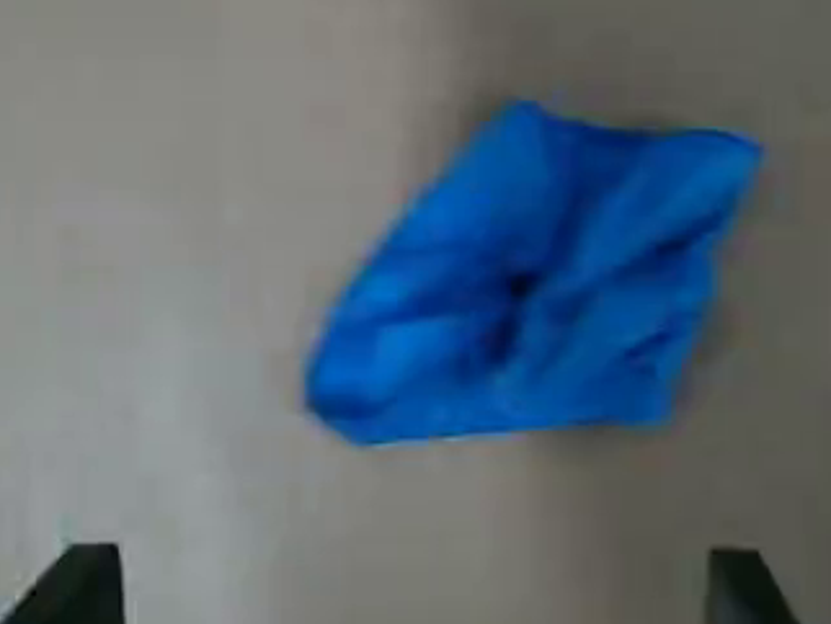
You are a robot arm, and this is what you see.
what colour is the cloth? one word Blue
What is the lateral distance, with direction, from the gripper tips to the rag seen at column 535, row 277, in mm? Right 30 mm
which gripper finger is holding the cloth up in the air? Neither finger is holding it; the cloth is lying on the surface.
how far do the fingers have to go forward to get to the rag seen at column 535, row 277
(in mm) 284 mm
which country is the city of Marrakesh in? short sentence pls Marrakesh is in Morocco.
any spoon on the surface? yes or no No, no spoon there.
